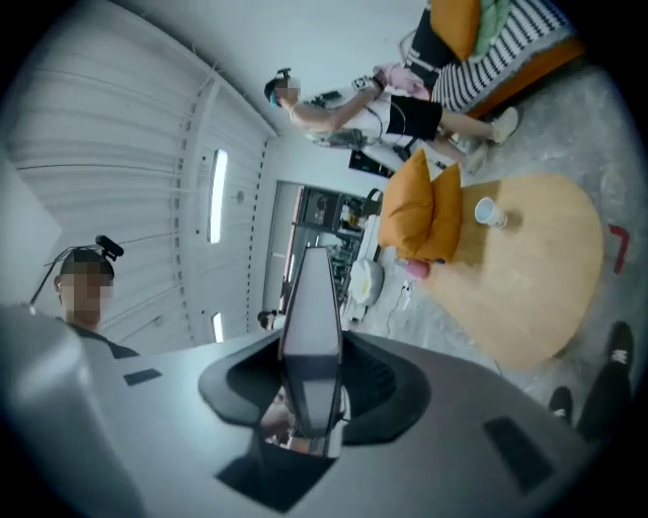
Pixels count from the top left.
What margin of depth does the spot at pixel (203, 311) have over the spot at pixel (208, 177)? Use a full sentence.
The front-to-back separation from the spot at pixel (208, 177) back to the spot at pixel (203, 311) is 0.50 m.
Is the spot at pixel (373, 290) less than 1.6 m from the camera?
No
How much farther from the viewer is the spot at pixel (384, 272) than the spot at pixel (396, 334)? Use a full sentence.
With the spot at pixel (396, 334) set to zero depth, the spot at pixel (384, 272) sits at 1.03 m.
Find the depth of the spot at pixel (404, 173). Use a full sentence.
The spot at pixel (404, 173) is at a depth of 0.48 m.
How far is the spot at pixel (208, 177) located from the spot at pixel (373, 290)? Use a full sentence.
Between the spot at pixel (208, 177) and the spot at pixel (373, 290), the distance is 3.14 m.
What is the distance between the spot at pixel (203, 311) and the spot at pixel (396, 334), measured point to point? Use a full sentence.
A straight line from the spot at pixel (203, 311) to the spot at pixel (396, 334) would be 3.02 m long.
What's the distance to the spot at pixel (201, 202) from the camera position? Use a full sentence.
Seen from the camera, the spot at pixel (201, 202) lies at a depth of 1.82 m.
